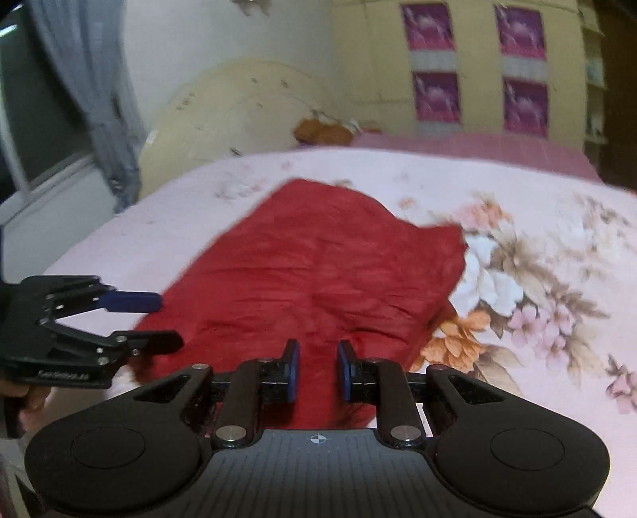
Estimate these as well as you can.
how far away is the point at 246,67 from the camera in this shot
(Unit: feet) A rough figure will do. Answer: 4 ft
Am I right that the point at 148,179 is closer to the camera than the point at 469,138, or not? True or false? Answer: True
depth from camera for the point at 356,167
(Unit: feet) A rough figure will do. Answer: 2 ft
